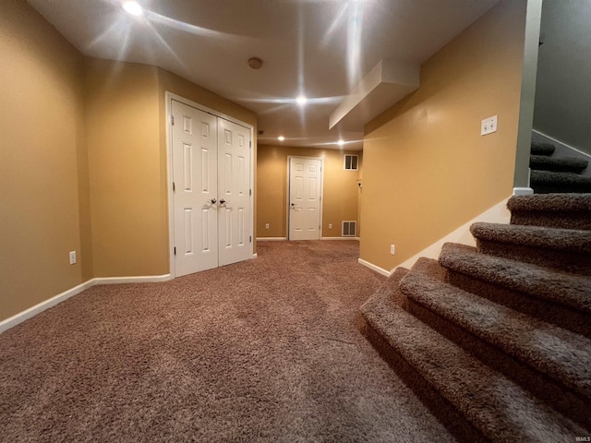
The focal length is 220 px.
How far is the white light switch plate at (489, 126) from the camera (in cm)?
153.7
